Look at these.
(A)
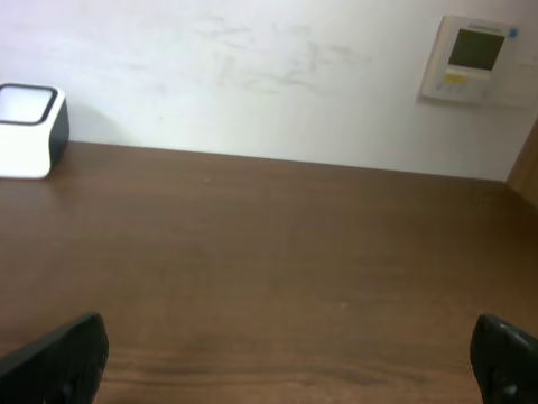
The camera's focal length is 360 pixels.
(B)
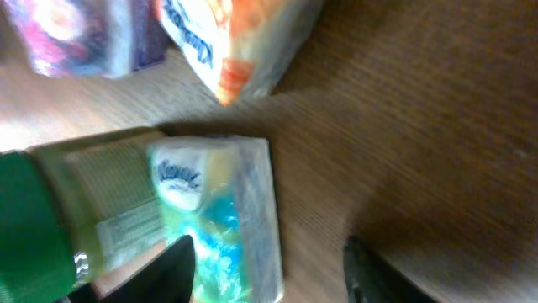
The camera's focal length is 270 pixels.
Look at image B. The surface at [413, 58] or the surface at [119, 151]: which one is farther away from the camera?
surface at [119, 151]
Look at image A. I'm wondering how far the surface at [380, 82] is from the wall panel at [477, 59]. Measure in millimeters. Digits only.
175
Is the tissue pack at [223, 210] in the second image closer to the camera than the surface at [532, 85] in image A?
Yep
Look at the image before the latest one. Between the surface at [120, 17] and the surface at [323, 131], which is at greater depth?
surface at [323, 131]
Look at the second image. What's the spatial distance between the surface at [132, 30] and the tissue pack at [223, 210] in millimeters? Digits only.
70
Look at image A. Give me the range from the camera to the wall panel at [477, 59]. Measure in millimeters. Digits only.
609
